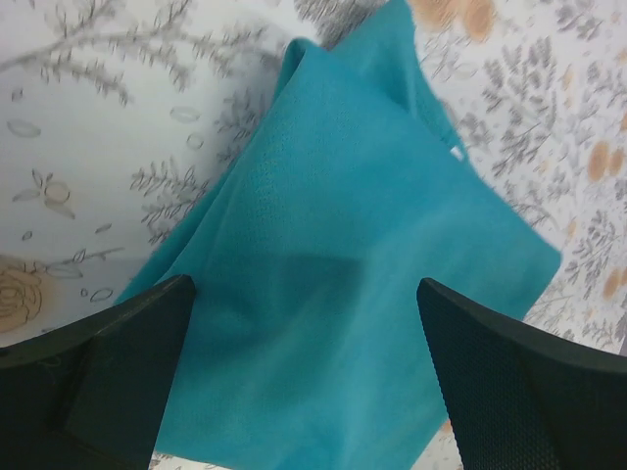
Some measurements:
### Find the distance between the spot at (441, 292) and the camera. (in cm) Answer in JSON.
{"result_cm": 12.4}

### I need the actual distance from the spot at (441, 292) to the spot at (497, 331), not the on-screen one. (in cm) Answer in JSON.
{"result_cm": 3.5}

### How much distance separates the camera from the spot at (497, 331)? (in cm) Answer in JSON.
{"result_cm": 8.9}

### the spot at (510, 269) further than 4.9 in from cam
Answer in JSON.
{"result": true}

